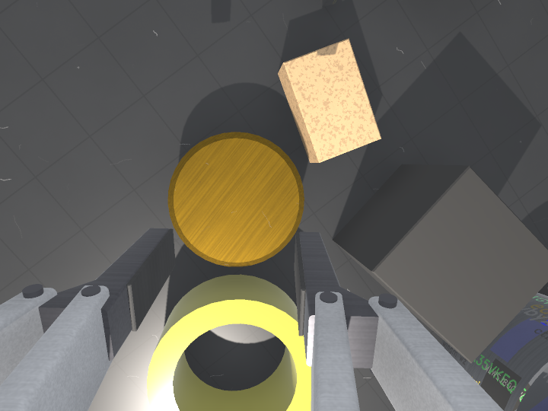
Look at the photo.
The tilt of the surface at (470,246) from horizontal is 0 degrees.
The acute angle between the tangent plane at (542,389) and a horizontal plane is 0 degrees.
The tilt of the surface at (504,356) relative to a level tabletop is 89 degrees.
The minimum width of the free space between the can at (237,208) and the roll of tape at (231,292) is 0.015 m.
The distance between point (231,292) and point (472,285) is 0.139 m.
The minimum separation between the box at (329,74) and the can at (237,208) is 0.015 m.
